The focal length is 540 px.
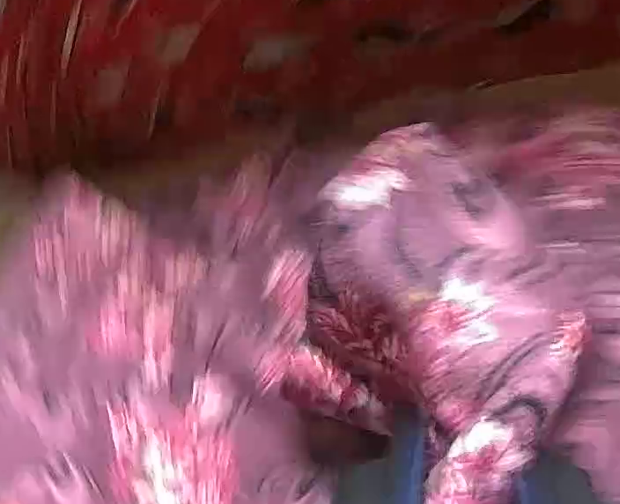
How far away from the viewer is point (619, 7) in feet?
0.844

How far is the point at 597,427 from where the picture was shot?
0.110 metres

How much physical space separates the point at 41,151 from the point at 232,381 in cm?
44.8

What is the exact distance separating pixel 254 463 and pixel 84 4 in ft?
1.247

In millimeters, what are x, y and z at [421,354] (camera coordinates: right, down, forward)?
(24, 23, 117)

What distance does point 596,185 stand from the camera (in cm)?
16.2

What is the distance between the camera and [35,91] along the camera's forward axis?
45.6cm

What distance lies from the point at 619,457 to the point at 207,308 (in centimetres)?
15.7

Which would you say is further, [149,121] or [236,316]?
[149,121]

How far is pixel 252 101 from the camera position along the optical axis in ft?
1.304

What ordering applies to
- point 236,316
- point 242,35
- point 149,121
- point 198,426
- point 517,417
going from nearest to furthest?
point 517,417, point 198,426, point 236,316, point 242,35, point 149,121

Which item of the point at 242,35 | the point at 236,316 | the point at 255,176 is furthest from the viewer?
the point at 242,35

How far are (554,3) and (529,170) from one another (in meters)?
0.160

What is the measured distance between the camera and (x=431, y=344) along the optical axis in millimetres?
116

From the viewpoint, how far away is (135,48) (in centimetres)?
39.2

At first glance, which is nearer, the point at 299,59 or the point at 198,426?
the point at 198,426

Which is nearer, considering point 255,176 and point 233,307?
point 233,307

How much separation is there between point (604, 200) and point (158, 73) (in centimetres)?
35.3

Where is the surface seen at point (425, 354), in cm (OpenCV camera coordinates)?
(2.5, 2.3, 11.6)

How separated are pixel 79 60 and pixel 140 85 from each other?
0.067 m

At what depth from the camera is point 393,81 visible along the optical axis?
0.350m

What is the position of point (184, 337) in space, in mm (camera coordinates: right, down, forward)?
(-50, 32, 205)

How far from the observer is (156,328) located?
0.711 feet
